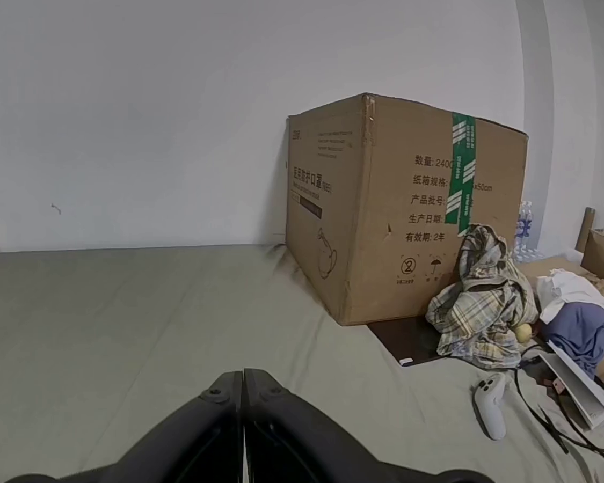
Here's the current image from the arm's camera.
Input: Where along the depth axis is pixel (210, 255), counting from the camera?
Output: Estimated at 1031 mm.
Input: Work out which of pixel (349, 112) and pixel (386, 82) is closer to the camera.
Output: Looks like pixel (349, 112).
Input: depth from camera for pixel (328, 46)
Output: 1047 mm from the camera.
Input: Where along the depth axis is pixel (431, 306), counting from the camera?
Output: Somewhere near 705 mm.
